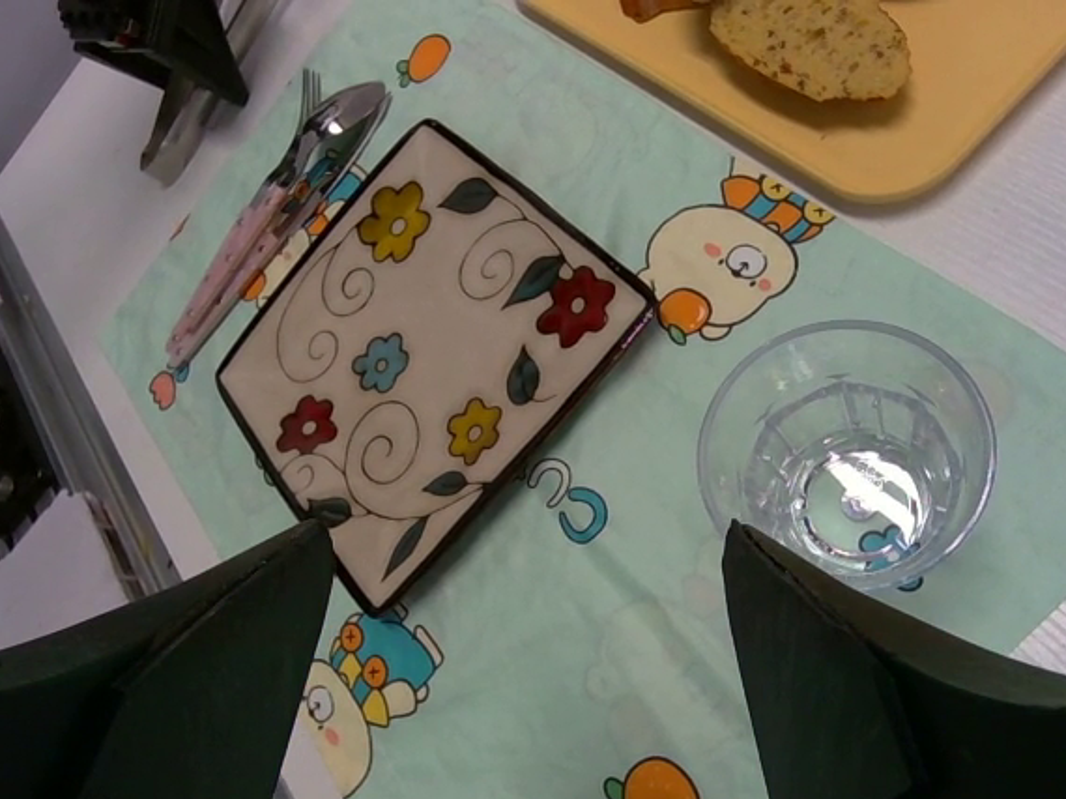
How wide is the flowered plate from the gripper's point of view? I need it in inches.
8.3 inches
camera to the yellow tray distance pls
I need it in inches.
12.2 inches
